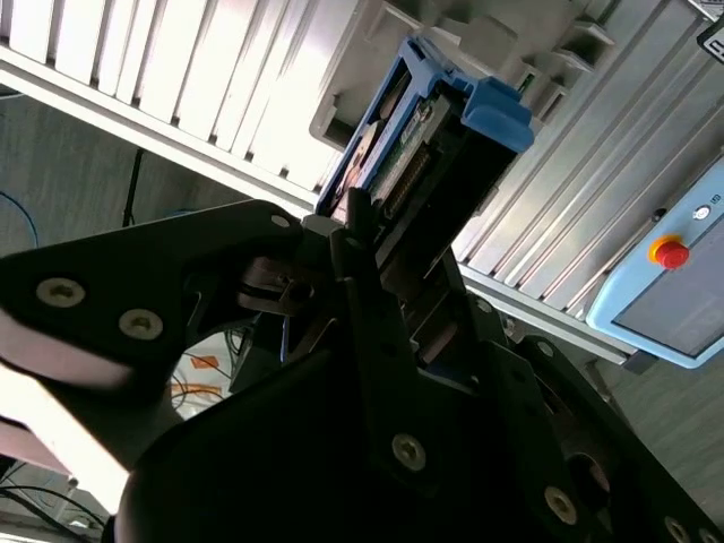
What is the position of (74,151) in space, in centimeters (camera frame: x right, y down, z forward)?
(-85.9, -35.4, 132.5)

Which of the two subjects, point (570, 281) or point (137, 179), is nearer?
point (570, 281)

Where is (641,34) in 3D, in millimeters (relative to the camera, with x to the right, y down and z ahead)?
(263, -220, 415)

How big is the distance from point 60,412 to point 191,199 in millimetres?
1452

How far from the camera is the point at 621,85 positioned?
439 mm

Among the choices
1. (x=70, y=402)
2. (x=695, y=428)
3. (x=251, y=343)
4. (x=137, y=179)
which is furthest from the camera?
(x=695, y=428)

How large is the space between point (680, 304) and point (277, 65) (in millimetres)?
538

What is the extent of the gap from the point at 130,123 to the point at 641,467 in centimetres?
50.8

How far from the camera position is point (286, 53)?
420 millimetres

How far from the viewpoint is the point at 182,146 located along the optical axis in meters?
0.473

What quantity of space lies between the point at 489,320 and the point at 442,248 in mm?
24

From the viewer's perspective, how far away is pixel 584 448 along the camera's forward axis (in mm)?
102

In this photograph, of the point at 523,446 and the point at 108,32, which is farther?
the point at 108,32

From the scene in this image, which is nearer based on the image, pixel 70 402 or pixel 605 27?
pixel 70 402

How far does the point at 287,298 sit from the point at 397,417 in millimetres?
49

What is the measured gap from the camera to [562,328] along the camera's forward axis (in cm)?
60.6

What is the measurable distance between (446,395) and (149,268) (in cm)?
6.1

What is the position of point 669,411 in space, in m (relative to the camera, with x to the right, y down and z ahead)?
(1.394, 0.643, 2.008)

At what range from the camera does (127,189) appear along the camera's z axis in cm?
139.2

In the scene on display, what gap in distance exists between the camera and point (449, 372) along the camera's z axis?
0.115 meters

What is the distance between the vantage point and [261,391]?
0.242ft

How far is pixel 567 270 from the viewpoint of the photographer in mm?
555

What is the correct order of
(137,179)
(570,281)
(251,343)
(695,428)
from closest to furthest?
(570,281)
(251,343)
(137,179)
(695,428)
